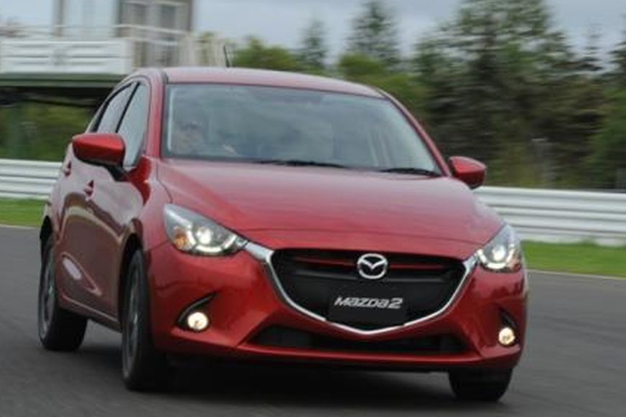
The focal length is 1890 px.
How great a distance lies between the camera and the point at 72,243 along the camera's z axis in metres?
10.1

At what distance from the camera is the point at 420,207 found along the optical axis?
8.46 m

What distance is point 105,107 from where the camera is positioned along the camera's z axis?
11.1 metres

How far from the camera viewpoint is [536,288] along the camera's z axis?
56.0 ft

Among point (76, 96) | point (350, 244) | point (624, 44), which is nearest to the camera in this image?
point (350, 244)

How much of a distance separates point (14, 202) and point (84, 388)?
2147 cm

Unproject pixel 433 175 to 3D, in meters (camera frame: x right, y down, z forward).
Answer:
(0.59, -0.16, 9.34)

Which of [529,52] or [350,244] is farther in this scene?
[529,52]

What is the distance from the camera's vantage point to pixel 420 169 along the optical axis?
938cm

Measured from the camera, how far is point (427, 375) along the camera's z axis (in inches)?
404

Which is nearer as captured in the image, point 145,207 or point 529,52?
point 145,207

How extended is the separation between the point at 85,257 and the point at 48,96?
3382 cm

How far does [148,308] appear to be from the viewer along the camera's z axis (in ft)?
27.1

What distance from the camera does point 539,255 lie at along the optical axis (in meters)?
21.9

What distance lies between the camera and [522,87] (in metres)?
46.0

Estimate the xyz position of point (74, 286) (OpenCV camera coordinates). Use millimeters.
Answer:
(-1275, 418, 10057)

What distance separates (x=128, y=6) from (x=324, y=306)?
3335 cm

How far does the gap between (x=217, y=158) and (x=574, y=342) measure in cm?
411

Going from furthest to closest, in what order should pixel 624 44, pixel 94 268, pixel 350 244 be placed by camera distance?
pixel 624 44
pixel 94 268
pixel 350 244

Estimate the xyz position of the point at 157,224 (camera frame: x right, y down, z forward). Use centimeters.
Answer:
(-69, 7, 831)

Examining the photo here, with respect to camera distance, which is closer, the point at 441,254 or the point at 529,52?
the point at 441,254

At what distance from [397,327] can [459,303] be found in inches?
12.1

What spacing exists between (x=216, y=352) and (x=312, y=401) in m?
0.70
